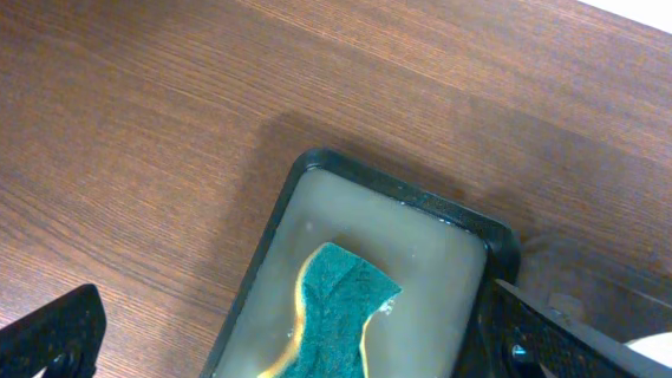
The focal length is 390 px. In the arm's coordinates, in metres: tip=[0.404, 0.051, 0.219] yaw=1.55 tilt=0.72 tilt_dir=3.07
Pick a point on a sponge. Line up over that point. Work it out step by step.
Sponge: pixel (343, 291)
Spot straight below the gripper: (279, 281)
Offset right in the image ~ 0.047 m
Offset up in the image ~ -0.005 m
Image right, in the arm's axes = (cos(yaw), sin(yaw)) = (cos(1.55), sin(1.55)) = (0.021, 1.000)
Image up, in the arm's axes = (-sin(yaw), cos(yaw)) = (-1.000, 0.021)
Move = offset right * image right + offset up * image up = 0.047 * (0.021, 1.000) + (-0.005) * (-1.000, 0.021) = (0.006, 0.047) m
Goal = tip + move = (0.404, 0.051) + (0.006, 0.047) = (0.410, 0.098) m
Distance to move = sqrt(0.006**2 + 0.047**2) = 0.047 m
Lined up before moving (within 0.02 m)? 0.047 >= 0.02, so no
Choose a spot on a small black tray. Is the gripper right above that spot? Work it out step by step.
Small black tray: pixel (495, 233)
Spot straight below the gripper: (279, 281)
Offset right in the image ~ 0.174 m
Offset up in the image ~ 0.040 m
Image right, in the arm's axes = (cos(yaw), sin(yaw)) = (cos(1.55), sin(1.55)) = (0.021, 1.000)
Image up, in the arm's axes = (-sin(yaw), cos(yaw)) = (-1.000, 0.021)
Move = offset right * image right + offset up * image up = 0.174 * (0.021, 1.000) + 0.040 * (-1.000, 0.021) = (-0.036, 0.175) m
Goal = tip + move = (0.404, 0.051) + (-0.036, 0.175) = (0.368, 0.226) m
Distance to move = sqrt((-0.036)**2 + 0.175**2) = 0.179 m
Lined up (within 0.02 m)? 0.179 >= 0.02, so no
